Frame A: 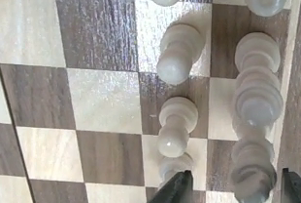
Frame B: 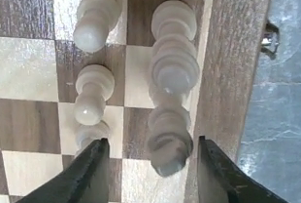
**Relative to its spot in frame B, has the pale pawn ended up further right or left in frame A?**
right

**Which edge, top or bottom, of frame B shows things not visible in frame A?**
bottom

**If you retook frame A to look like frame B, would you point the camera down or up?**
down

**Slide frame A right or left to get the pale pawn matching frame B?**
left

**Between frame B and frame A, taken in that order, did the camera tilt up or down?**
up

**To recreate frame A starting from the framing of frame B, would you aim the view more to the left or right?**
left

